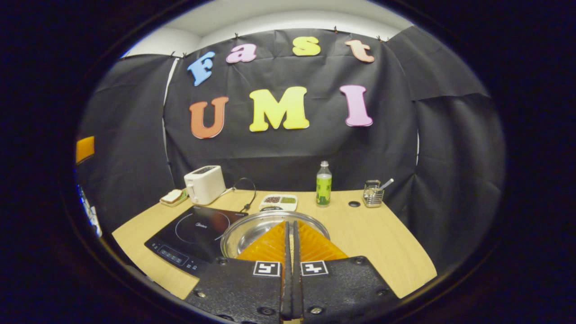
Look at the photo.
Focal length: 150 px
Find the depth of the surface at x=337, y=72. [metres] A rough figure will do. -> 0.69
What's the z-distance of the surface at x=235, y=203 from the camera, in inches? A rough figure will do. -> 25
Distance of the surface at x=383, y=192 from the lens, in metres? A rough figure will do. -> 0.50
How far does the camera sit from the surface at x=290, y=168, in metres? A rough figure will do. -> 0.86
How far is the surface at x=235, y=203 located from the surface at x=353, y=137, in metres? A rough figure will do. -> 0.76
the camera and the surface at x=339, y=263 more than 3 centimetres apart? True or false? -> True
